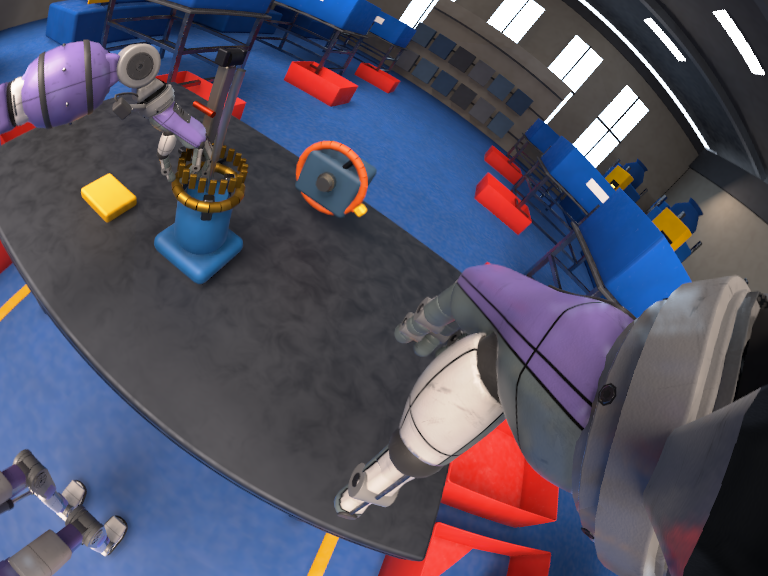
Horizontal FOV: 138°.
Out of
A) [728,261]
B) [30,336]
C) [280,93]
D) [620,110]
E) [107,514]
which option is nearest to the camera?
[107,514]

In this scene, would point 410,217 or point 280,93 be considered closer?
point 410,217

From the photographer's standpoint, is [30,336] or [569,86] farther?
[569,86]

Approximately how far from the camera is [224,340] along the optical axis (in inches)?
22.04

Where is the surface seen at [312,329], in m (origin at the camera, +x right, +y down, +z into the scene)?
(-0.157, 0.091, 0.686)

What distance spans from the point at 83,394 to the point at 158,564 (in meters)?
0.716

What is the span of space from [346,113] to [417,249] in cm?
355.4

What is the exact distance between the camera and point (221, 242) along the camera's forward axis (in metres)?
0.595

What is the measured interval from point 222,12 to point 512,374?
9.800 feet

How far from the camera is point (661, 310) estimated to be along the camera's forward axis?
40 mm

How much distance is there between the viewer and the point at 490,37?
6934 mm

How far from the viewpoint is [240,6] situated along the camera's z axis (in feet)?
5.763

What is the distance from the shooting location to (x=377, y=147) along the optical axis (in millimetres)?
3557

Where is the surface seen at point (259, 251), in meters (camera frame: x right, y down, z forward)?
(-0.303, -0.089, 0.734)

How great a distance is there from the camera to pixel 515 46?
6.865m

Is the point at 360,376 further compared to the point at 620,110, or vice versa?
the point at 620,110

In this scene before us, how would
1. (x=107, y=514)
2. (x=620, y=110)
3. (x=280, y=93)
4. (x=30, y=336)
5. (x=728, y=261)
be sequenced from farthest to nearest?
(x=620, y=110) → (x=728, y=261) → (x=280, y=93) → (x=30, y=336) → (x=107, y=514)

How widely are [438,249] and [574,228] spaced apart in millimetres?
1263

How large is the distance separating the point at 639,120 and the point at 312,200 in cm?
1146.4

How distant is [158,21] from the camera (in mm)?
2639

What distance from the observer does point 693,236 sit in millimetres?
5917

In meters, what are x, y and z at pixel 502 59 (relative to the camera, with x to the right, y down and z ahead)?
(3.480, -6.709, 7.247)

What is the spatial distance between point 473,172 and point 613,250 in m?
3.607
